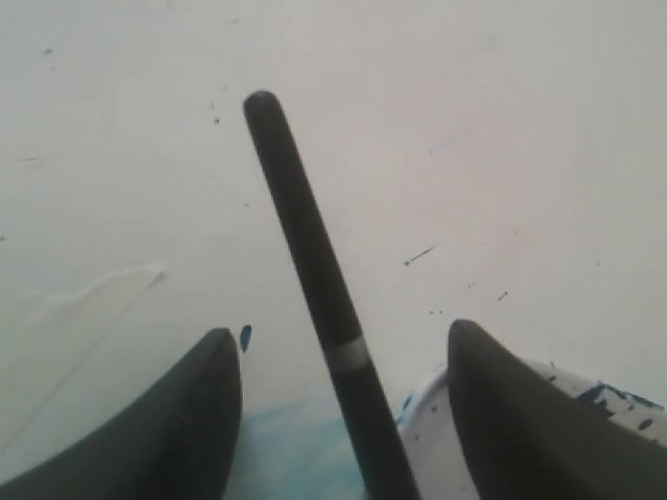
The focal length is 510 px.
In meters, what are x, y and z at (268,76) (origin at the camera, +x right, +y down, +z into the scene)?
(-0.020, -0.048, 0.164)

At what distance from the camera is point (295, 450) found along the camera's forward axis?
0.439ft

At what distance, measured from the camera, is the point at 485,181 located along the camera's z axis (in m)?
0.20

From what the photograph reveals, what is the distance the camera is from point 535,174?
0.22 meters

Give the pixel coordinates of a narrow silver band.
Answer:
(348, 355)

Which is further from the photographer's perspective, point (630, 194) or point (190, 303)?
point (630, 194)

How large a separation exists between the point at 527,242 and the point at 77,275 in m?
0.16

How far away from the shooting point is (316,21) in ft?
0.60

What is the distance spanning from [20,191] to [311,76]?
0.09 metres

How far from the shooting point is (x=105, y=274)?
0.12m

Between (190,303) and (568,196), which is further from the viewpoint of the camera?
(568,196)

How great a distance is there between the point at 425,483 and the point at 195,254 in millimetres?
90

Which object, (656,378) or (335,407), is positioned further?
(656,378)

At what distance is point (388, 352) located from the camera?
15.6 cm

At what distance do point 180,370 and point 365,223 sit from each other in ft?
0.27

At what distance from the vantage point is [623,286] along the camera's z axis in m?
0.23

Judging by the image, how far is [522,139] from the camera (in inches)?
8.72

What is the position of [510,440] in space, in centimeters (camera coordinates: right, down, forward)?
(3.4, 4.1, 9.8)
